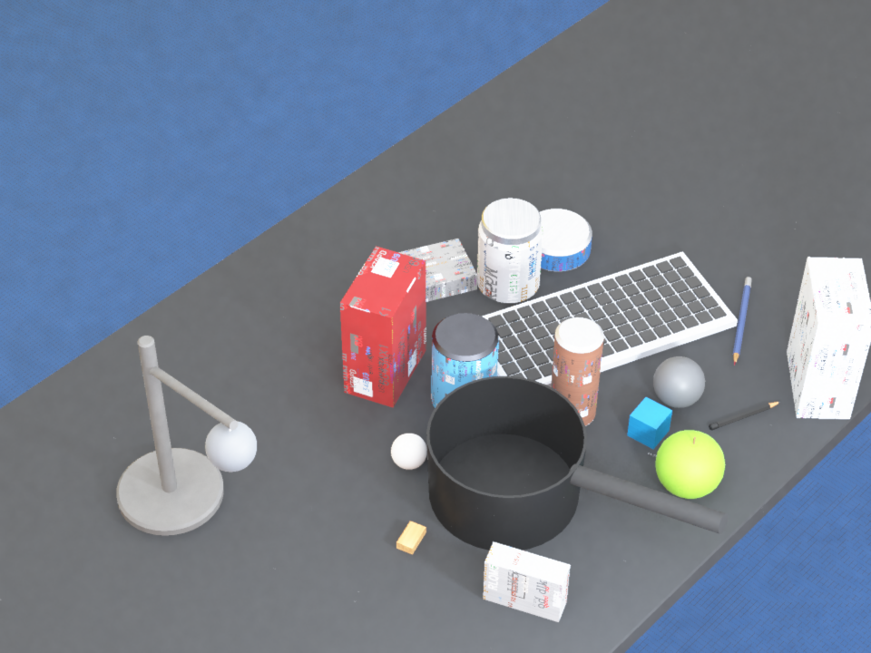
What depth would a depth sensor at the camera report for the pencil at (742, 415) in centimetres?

199

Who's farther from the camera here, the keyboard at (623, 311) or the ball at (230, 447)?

keyboard

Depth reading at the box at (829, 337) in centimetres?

190

